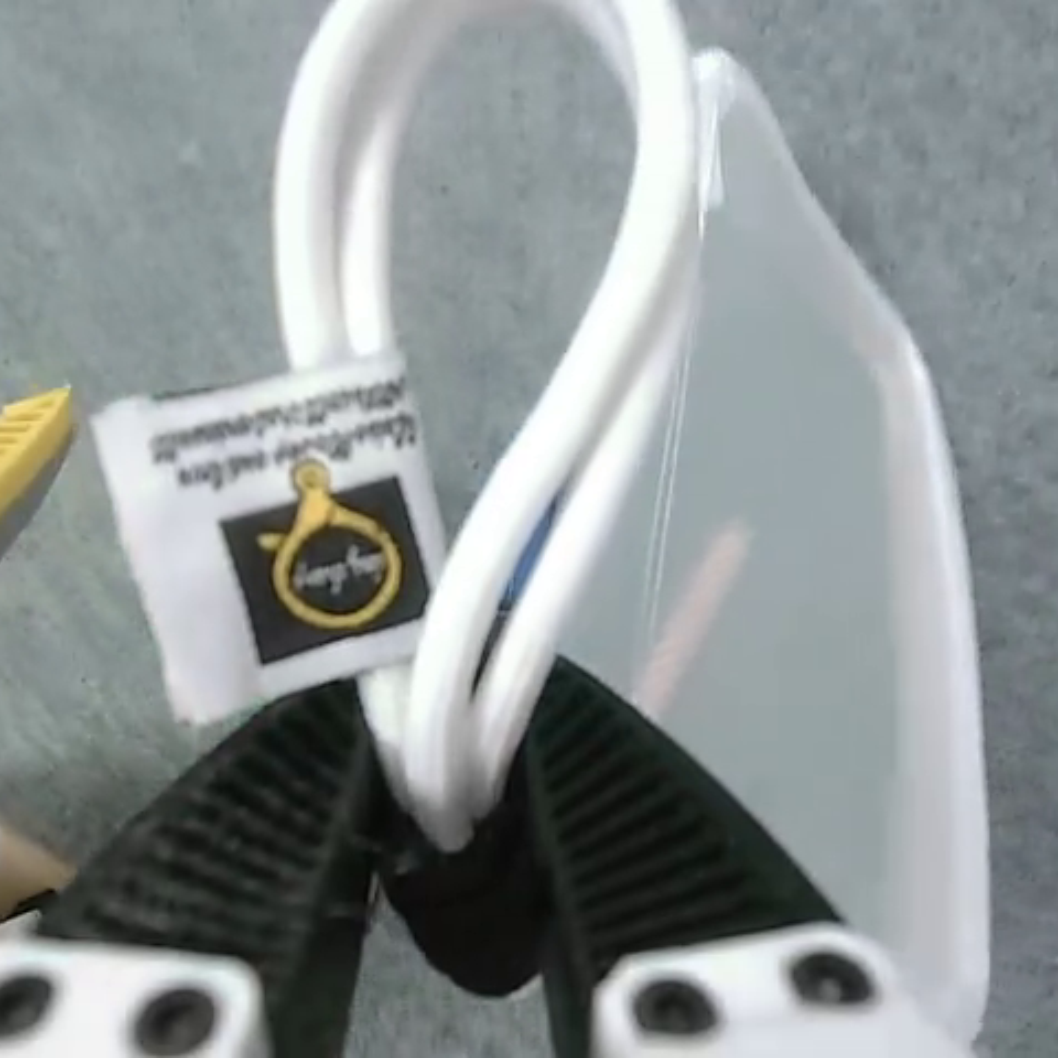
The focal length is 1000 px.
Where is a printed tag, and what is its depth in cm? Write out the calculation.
Position in the image: (274, 501)
Opposite edges: (133, 569), (432, 492)
Span in the image = sqrt((432 - 133)^2 + (569 - 492)^2) = 309 px
True span ≈ 3.0 cm
Depth = focal length * true span / span in the image = 1000 * 3.0 / 309 = 9.7 cm
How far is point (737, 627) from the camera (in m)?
0.307
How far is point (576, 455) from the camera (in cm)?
10.5
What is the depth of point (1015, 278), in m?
0.324
